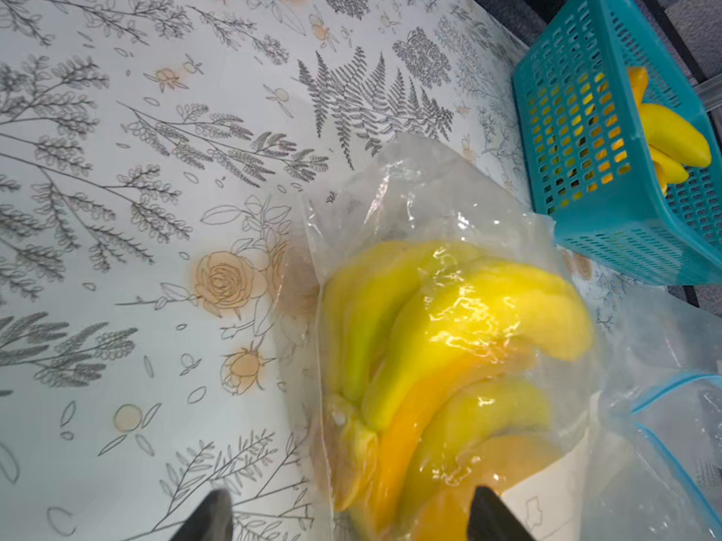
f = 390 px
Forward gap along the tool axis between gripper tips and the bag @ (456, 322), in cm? 6.4 centimeters in the pointing direction.
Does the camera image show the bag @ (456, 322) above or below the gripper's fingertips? The bag @ (456, 322) appears above the gripper's fingertips in the camera image.
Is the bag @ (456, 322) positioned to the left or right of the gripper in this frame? Right, no doubt.
